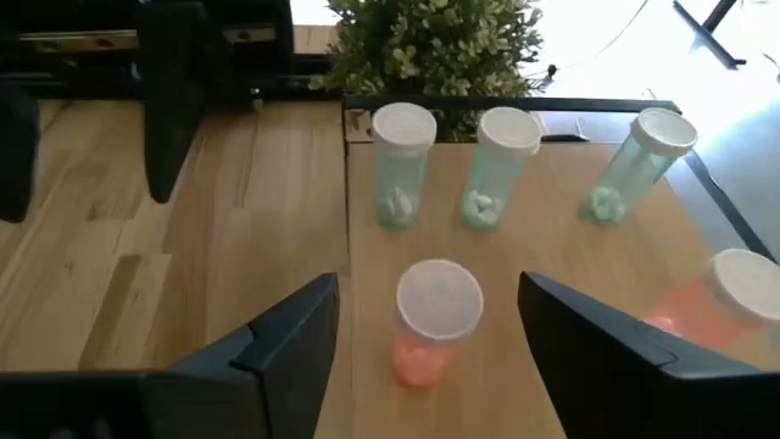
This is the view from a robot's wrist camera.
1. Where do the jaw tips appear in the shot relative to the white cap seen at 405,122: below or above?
Below.
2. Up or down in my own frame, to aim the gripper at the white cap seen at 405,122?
Up.
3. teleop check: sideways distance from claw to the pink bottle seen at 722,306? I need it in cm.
Right: 9.6 cm.
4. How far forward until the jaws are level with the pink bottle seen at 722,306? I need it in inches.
0.6 in.
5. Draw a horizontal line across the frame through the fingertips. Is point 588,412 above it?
No.
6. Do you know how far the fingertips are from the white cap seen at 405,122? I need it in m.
0.081 m.
